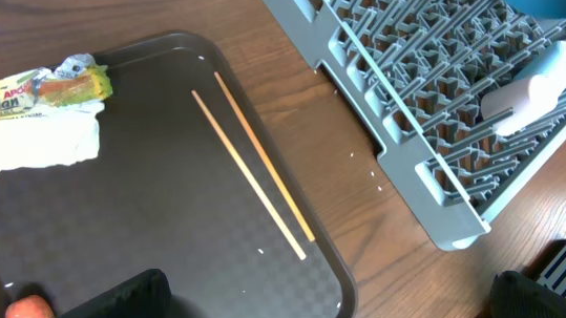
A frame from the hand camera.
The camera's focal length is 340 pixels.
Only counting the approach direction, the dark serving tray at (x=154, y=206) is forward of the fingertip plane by 238 mm.
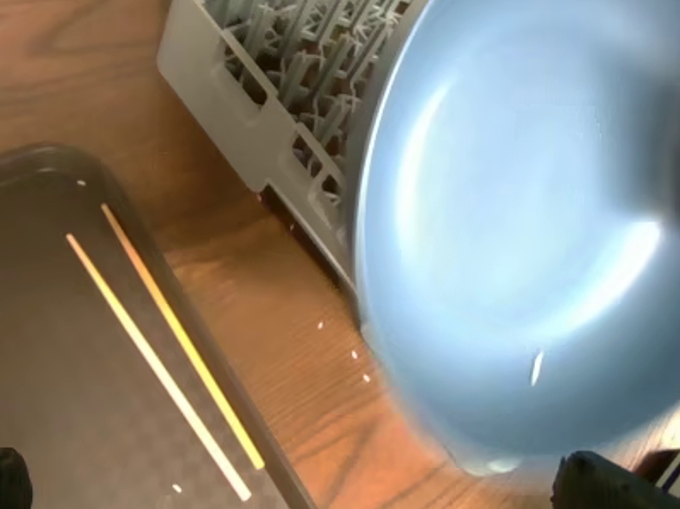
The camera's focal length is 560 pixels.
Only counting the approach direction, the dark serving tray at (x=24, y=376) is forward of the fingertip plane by 246 mm.
